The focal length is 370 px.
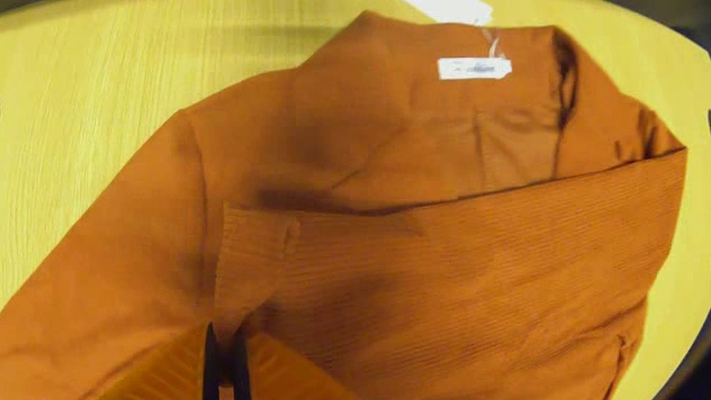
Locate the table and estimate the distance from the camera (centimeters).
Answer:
(44,85), 19.8 centimeters

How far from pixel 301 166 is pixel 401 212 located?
0.215ft

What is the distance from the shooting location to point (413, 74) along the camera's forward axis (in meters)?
0.23

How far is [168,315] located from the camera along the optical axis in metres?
0.19

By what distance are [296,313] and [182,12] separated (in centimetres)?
25.2

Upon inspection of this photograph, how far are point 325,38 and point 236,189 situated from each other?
0.438 feet

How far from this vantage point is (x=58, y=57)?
0.20 metres

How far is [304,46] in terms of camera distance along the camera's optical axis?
22.8 centimetres

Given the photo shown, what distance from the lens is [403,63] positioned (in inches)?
8.84

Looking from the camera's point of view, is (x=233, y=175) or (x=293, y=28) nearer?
(x=233, y=175)

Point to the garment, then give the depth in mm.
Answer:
(133, 244), 192 mm

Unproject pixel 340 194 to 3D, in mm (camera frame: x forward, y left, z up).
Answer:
(210, 9, 3)

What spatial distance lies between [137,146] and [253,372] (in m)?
0.19

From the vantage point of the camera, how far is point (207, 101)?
0.666 feet

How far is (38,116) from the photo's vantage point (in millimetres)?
196

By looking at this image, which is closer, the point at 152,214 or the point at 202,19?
the point at 152,214

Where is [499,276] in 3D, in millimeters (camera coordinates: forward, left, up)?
(217, -96, -55)

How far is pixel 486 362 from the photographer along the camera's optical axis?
0.20m

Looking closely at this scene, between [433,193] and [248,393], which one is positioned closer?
[248,393]
